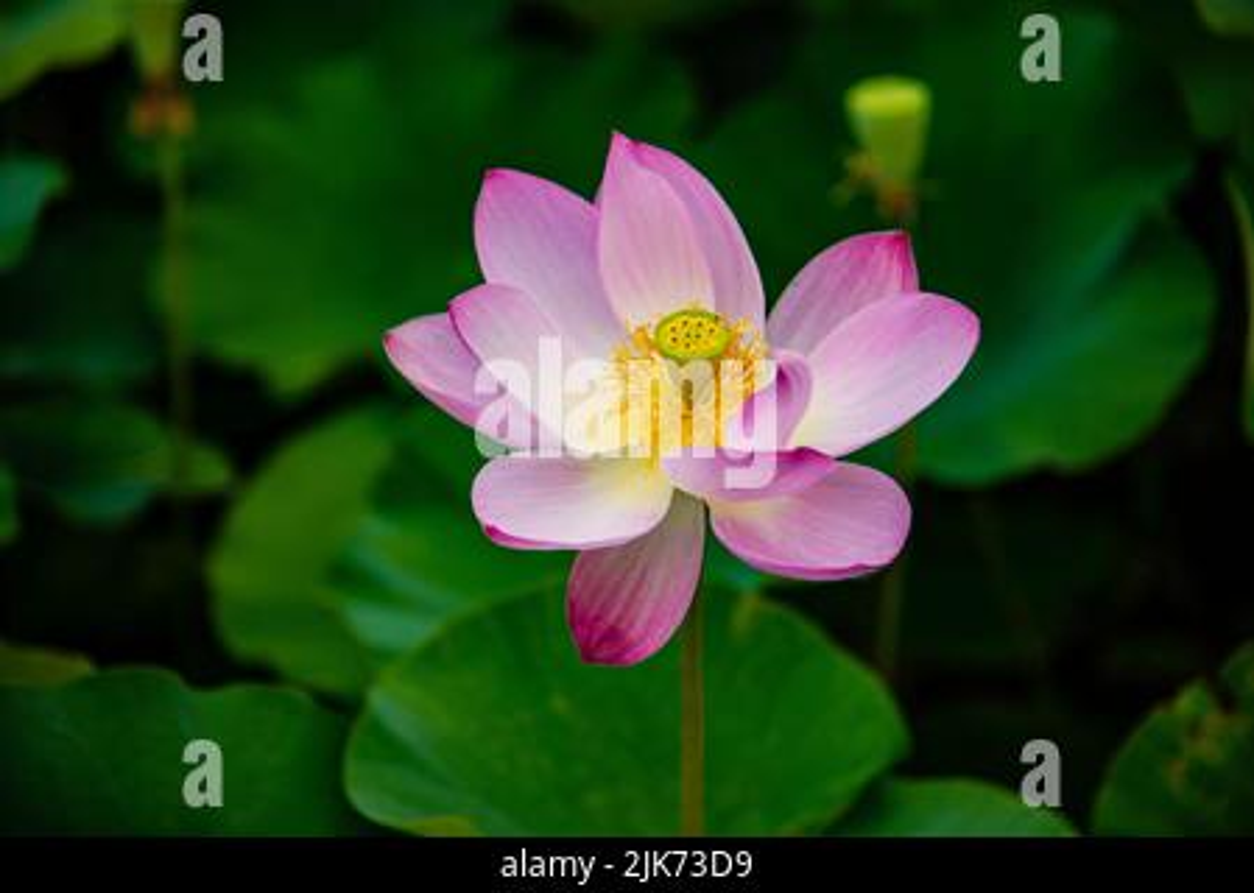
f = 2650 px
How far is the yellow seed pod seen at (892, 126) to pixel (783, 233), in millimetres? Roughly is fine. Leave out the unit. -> 168
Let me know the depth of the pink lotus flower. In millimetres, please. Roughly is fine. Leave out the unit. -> 889
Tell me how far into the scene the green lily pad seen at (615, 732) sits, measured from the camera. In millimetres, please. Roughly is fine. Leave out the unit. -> 1045
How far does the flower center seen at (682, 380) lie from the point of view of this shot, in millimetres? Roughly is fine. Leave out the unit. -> 892
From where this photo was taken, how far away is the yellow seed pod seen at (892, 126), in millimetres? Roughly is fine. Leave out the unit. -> 1153
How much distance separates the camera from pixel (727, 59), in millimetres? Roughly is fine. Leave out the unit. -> 1610
